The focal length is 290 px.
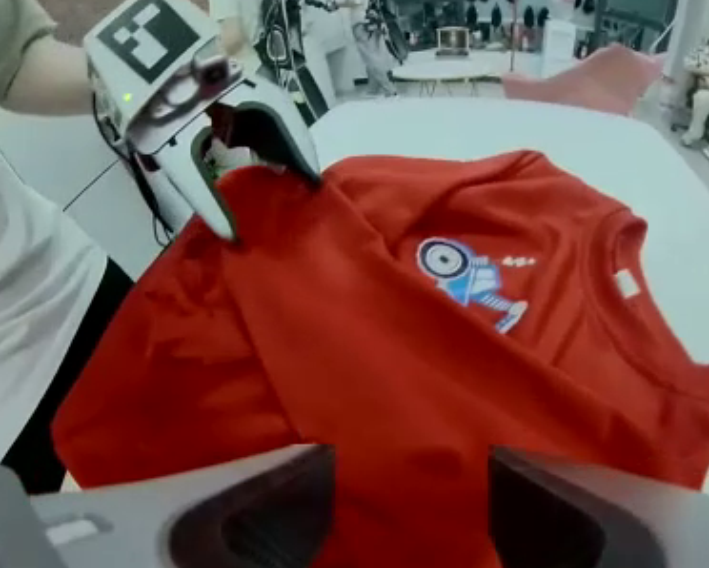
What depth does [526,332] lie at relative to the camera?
0.490ft

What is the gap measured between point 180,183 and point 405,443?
222 millimetres

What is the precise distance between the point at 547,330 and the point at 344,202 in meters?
0.18

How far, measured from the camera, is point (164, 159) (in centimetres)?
18.9

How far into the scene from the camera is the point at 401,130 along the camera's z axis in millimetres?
409

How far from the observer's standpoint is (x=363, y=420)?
14.2 centimetres

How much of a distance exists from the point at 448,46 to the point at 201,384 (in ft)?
13.64

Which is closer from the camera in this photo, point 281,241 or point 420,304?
point 420,304

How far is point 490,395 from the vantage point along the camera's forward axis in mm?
135

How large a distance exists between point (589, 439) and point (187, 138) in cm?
32.1

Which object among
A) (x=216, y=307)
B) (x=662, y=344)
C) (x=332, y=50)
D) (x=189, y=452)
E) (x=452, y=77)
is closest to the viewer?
(x=662, y=344)

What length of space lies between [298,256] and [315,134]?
343 millimetres

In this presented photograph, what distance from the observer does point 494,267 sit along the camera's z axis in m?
0.19

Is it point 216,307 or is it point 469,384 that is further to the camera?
point 216,307

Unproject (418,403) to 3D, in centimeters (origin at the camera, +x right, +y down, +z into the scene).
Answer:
(3.2, 6.2, 13.9)

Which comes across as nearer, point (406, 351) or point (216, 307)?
point (406, 351)

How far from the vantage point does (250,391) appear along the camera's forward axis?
175mm

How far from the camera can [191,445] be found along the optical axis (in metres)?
0.16

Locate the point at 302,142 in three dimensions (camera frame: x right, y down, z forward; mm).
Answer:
(-47, -122, 239)

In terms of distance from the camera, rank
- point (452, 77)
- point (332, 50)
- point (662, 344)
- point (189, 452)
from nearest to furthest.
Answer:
point (662, 344), point (189, 452), point (452, 77), point (332, 50)

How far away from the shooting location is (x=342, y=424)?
0.14 m

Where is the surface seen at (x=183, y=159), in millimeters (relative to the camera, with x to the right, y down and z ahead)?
(-125, -91, 193)

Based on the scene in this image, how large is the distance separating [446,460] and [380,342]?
75 millimetres
